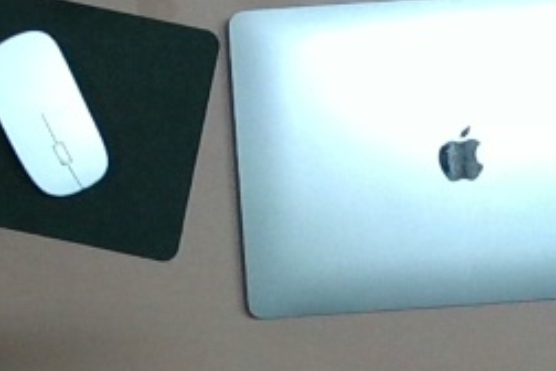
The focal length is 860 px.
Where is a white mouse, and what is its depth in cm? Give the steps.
Position in the image: (34, 89)
Edge pixels: (9, 40), (79, 191)
Apparent span = √((79 − 9)² + (191 − 40)²) = 166 px
Real span ≈ 11.0 cm
Distance from the camera = focal length × real span ÷ apparent span = 860 × 11.0 ÷ 166 = 57.0 cm
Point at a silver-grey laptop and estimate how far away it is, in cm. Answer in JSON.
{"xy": [471, 149], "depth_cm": 58.4}
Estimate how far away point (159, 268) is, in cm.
60.3
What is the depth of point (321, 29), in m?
0.576
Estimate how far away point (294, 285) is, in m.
0.599
